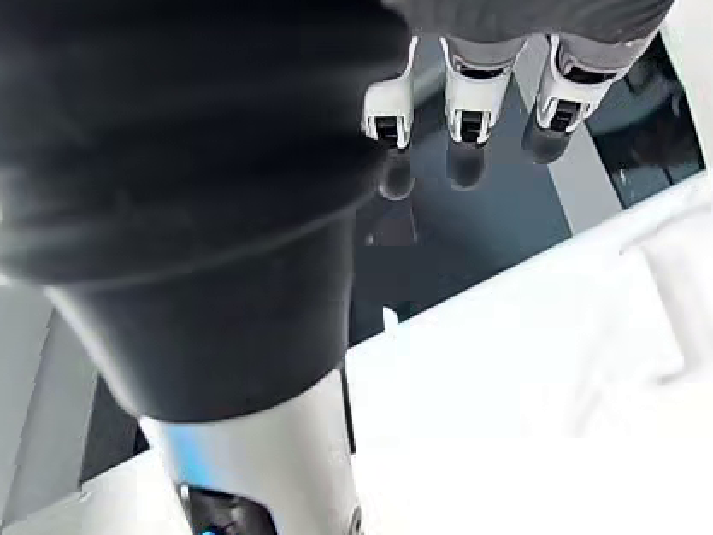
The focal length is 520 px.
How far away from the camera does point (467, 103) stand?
0.160m

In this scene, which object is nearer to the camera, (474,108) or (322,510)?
(322,510)

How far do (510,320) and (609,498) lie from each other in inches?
13.94

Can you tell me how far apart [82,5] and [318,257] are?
3.1 cm

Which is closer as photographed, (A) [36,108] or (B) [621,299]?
(A) [36,108]

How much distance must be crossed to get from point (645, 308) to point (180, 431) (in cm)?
88.1

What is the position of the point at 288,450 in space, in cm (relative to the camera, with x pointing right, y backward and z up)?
(-0.9, -6.4, -2.3)

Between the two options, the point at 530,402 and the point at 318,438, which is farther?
the point at 530,402

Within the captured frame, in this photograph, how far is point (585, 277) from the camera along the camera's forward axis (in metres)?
0.887

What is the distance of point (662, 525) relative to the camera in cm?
64.1

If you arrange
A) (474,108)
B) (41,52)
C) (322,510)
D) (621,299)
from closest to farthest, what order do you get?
(41,52) < (322,510) < (474,108) < (621,299)

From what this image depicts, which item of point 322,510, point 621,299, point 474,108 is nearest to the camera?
point 322,510

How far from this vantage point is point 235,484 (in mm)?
62

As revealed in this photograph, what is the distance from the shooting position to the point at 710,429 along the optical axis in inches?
25.99

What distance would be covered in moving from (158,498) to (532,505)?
915 millimetres

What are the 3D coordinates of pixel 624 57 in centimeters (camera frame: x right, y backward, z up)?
(5.5, -10.6, 4.3)

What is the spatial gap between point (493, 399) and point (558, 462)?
0.161 meters

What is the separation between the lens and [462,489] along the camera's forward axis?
85.4 centimetres

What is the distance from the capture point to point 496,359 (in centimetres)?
92.9

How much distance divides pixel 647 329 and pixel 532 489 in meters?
0.315

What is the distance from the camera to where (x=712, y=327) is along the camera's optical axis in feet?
2.365

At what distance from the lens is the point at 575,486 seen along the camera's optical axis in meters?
0.738

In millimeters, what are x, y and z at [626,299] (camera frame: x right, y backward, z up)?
(447, -820, -53)
